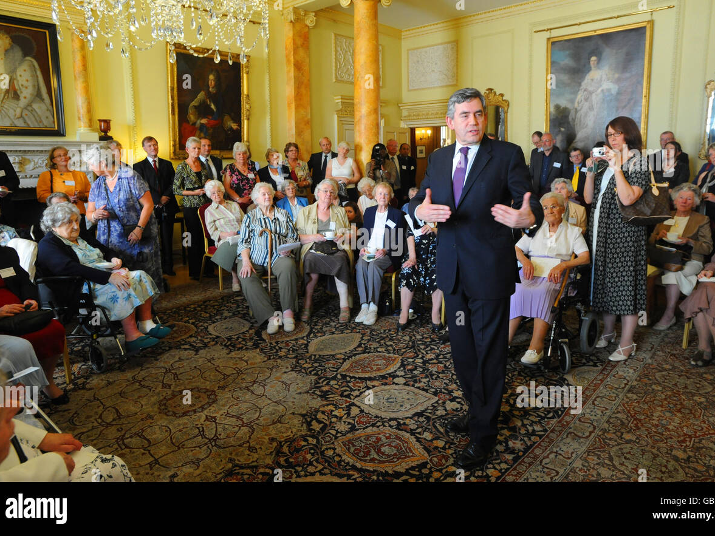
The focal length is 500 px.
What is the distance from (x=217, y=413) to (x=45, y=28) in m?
6.96

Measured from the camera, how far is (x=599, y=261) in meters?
4.02

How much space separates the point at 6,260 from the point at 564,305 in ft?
13.6

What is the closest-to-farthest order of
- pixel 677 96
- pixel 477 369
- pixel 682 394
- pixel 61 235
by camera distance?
pixel 477 369 < pixel 682 394 < pixel 61 235 < pixel 677 96

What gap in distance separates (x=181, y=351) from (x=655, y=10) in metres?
9.93

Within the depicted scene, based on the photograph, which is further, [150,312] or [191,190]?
[191,190]

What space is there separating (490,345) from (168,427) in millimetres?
2013

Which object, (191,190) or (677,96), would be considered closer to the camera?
(191,190)

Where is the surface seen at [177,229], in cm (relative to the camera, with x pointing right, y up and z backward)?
(-322, 68, -894)

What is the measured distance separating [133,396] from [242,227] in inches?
88.4

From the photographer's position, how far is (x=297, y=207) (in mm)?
6146

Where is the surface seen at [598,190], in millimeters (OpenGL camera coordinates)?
(1974, 636, -4006)

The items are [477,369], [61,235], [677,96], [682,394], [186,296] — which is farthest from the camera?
[677,96]

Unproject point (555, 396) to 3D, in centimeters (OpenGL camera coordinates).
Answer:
(138, -89, -341)

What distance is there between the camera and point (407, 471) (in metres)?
2.58

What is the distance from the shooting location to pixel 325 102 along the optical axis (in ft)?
35.4

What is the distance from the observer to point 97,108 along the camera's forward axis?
25.6 feet

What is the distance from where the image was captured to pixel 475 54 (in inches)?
446

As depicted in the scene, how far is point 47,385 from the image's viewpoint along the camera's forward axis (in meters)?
3.29

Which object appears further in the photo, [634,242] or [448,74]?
[448,74]

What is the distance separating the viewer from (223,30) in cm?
908

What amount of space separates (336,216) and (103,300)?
8.32ft

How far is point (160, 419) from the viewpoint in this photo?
3191 mm
